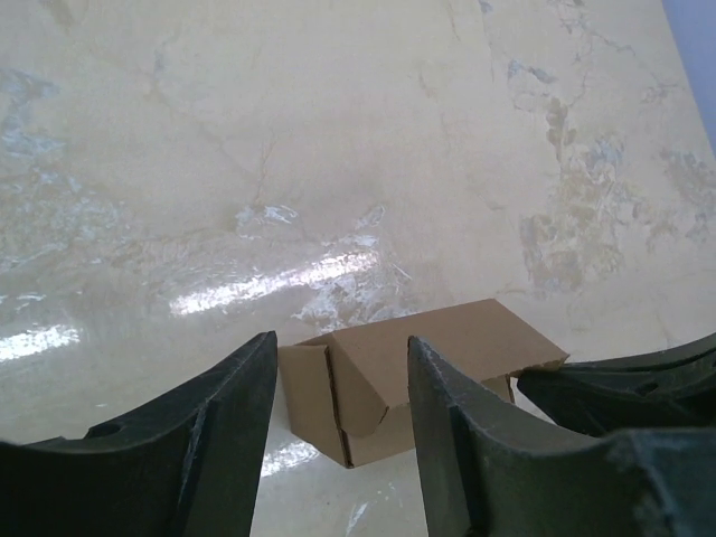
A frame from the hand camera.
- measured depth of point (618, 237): 47.6 centimeters
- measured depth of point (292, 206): 32.7 centimeters
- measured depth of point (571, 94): 48.4 centimeters
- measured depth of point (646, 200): 50.8 centimeters
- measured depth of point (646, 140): 52.8 centimeters
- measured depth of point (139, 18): 30.4 centimeters
